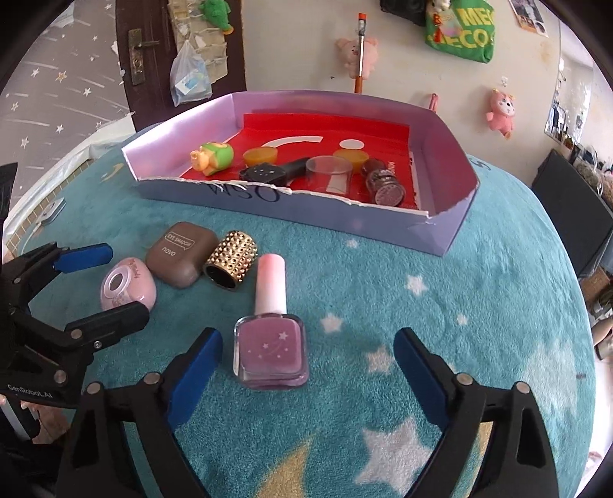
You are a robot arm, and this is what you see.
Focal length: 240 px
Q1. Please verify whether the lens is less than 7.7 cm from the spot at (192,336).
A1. No

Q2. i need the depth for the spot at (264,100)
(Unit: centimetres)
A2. 29.1 cm

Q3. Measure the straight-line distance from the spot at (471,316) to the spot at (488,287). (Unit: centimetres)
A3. 3.6 cm

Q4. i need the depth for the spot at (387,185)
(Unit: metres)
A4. 0.170 m

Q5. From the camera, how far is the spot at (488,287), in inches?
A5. 5.4 in

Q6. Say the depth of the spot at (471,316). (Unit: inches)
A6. 4.9 in

